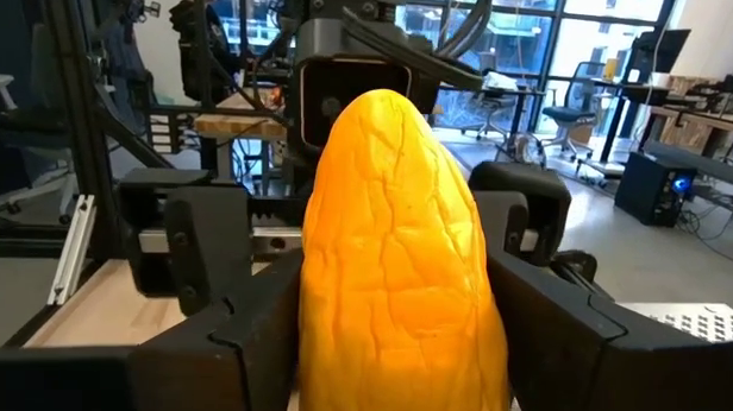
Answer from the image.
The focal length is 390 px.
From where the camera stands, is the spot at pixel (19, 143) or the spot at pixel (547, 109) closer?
spot at pixel (19, 143)
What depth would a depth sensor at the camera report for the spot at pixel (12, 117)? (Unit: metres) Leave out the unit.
2.3
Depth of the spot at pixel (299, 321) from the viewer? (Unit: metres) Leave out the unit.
0.1
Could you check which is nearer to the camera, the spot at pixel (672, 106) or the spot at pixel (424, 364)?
spot at pixel (424, 364)
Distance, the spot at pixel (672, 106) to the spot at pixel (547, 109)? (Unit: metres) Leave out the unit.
1.4
